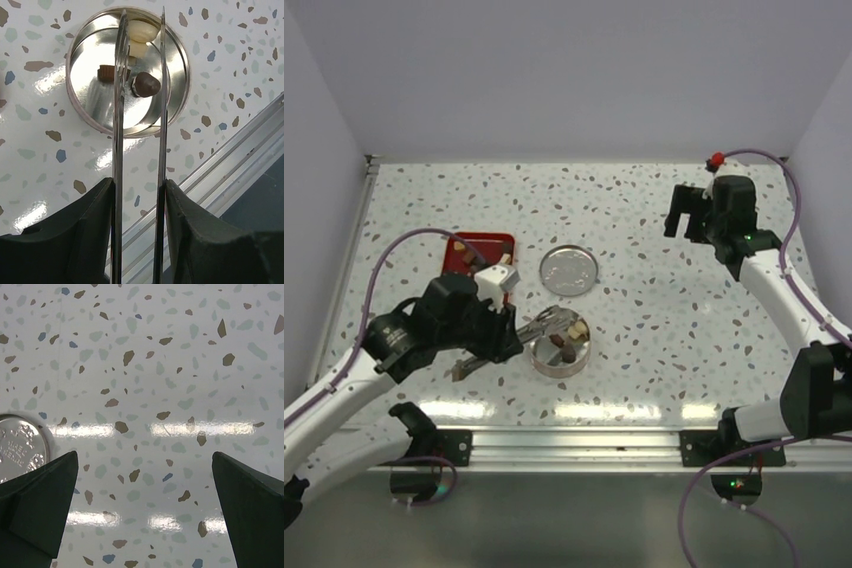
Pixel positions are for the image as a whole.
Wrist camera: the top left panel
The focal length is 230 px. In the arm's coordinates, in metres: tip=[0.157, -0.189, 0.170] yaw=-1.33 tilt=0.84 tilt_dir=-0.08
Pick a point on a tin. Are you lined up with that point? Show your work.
Tin: at (89, 80)
Where the gripper would land if lowered straight down: (102, 156)
Offset right in the image: about -0.016 m
Offset up in the image: about 0.094 m
Image right, in the arm's axes = (cos(yaw), sin(yaw)) = (cos(-1.33), sin(-1.33)) = (0.238, -0.971)
Image up, in the arm's axes = (-sin(yaw), cos(yaw)) = (0.971, 0.238)
Move = offset right * image right + offset up * image up = -0.016 * (0.238, -0.971) + 0.094 * (0.971, 0.238) = (0.087, 0.038) m
Target = tip + move = (0.157, -0.189) + (0.087, 0.038) = (0.244, -0.151) m
Length of the move = sqrt(0.087^2 + 0.038^2) = 0.095 m
Lined up (within 0.02 m)? 0.095 >= 0.02, so no
